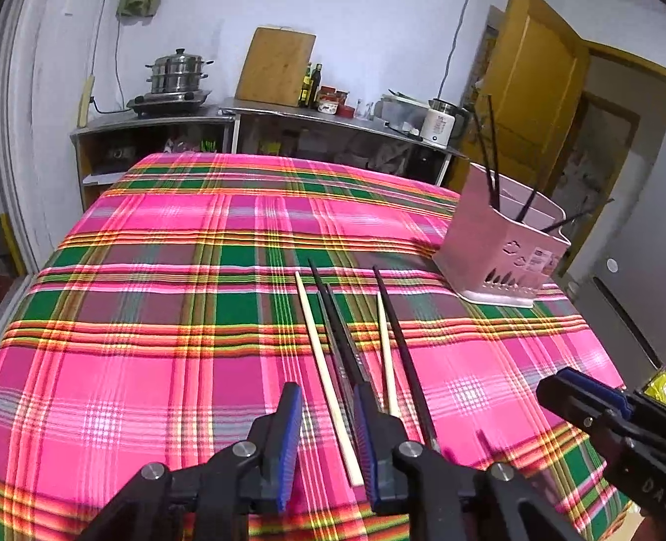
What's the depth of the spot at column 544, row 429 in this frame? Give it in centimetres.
about 19.8 centimetres
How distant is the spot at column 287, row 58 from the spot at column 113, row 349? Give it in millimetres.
about 1614 millimetres
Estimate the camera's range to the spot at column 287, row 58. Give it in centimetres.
about 128.5 centimetres
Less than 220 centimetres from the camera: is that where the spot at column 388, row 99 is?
yes
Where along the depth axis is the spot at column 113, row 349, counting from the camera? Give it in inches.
about 7.0 inches
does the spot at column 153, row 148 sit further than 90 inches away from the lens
no
